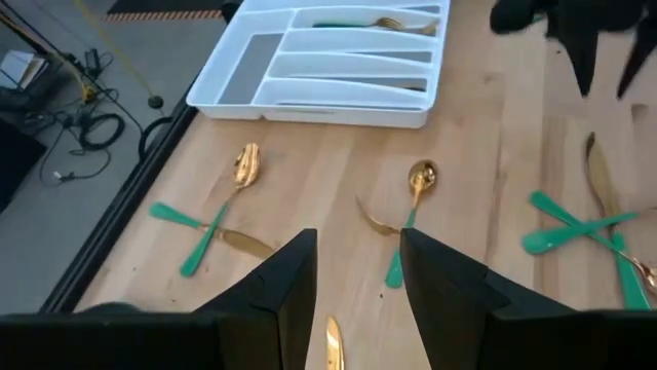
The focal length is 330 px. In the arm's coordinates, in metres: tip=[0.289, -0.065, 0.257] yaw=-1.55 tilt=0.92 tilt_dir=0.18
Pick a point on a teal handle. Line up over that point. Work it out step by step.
Teal handle: pixel (188, 268)
Spot straight below the gripper: (396, 344)
Offset right in the picture ≈ -0.258 m
Offset up in the picture ≈ 0.095 m
Picture right, in the arm's axes = (cos(yaw), sin(yaw)) = (cos(-1.55), sin(-1.55)) = (0.021, -1.000)
Picture up, in the arm's axes = (-sin(yaw), cos(yaw)) = (1.000, 0.021)
Move = offset right × picture right + offset up × picture up = -0.258 × (0.021, -1.000) + 0.095 × (1.000, 0.021) = (0.090, 0.260) m
Goal = tip + move = (0.289, -0.065) + (0.090, 0.260) = (0.379, 0.195) m
Distance to move = √(0.090² + 0.260²) = 0.275 m
Lined up to begin with (within 0.02 m)? 0.275 ≥ 0.02, so no
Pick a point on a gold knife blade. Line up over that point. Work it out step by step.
Gold knife blade: pixel (334, 337)
Spot straight below the gripper: (396, 344)
Offset right in the picture ≈ -0.064 m
Offset up in the picture ≈ 0.008 m
Picture right, in the arm's axes = (cos(yaw), sin(yaw)) = (cos(-1.55), sin(-1.55)) = (0.021, -1.000)
Picture up, in the arm's axes = (-sin(yaw), cos(yaw)) = (1.000, 0.021)
Move = offset right × picture right + offset up × picture up = -0.064 × (0.021, -1.000) + 0.008 × (1.000, 0.021) = (0.007, 0.064) m
Goal = tip + move = (0.289, -0.065) + (0.007, 0.064) = (0.296, -0.001) m
Distance to move = √(0.007² + 0.064²) = 0.064 m
Lined up to begin with (within 0.02 m)? 0.064 ≥ 0.02, so no
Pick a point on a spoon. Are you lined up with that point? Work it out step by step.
Spoon: pixel (247, 163)
Spot straight below the gripper: (396, 344)
Offset right in the picture ≈ -0.183 m
Offset up in the picture ≈ 0.234 m
Picture right, in the arm's axes = (cos(yaw), sin(yaw)) = (cos(-1.55), sin(-1.55)) = (0.021, -1.000)
Picture up, in the arm's axes = (-sin(yaw), cos(yaw)) = (1.000, 0.021)
Move = offset right × picture right + offset up × picture up = -0.183 × (0.021, -1.000) + 0.234 × (1.000, 0.021) = (0.230, 0.188) m
Goal = tip + move = (0.289, -0.065) + (0.230, 0.188) = (0.519, 0.123) m
Distance to move = √(0.230² + 0.188²) = 0.297 m
Lined up (within 0.02 m)? 0.297 ≥ 0.02, so no
